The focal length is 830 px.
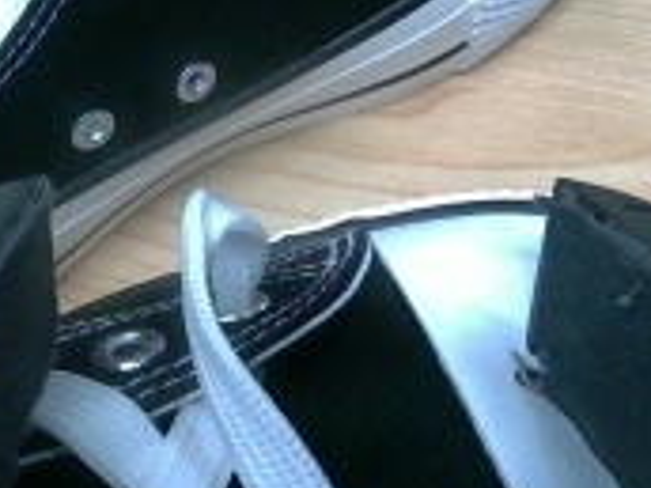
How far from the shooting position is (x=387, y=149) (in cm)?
19.5

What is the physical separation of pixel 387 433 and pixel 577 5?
0.519 feet

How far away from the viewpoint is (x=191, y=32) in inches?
5.73

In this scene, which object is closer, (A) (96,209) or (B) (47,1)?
(B) (47,1)

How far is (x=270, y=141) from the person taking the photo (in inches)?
7.76

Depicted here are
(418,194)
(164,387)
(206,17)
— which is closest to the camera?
(164,387)

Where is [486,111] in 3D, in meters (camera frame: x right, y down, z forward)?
(0.038, -0.032, 0.202)

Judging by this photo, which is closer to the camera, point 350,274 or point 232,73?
point 350,274

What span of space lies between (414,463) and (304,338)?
0.068ft

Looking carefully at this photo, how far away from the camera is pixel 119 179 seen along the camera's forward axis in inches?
6.21

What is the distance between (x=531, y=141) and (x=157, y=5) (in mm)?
97

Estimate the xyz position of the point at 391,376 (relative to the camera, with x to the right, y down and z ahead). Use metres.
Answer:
(0.008, 0.017, 0.110)

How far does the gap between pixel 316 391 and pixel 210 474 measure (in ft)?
0.06

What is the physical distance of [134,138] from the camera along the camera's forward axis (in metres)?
0.15

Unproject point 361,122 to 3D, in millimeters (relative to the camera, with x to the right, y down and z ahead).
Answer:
(8, -29, 200)

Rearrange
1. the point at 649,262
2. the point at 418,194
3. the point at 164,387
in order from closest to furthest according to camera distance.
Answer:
the point at 649,262 → the point at 164,387 → the point at 418,194

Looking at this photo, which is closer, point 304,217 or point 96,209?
point 96,209

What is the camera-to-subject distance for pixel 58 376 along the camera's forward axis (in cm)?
9.0

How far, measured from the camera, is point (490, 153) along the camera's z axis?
0.19 metres

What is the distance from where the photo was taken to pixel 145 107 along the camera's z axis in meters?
0.15

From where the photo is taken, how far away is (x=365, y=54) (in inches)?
7.14
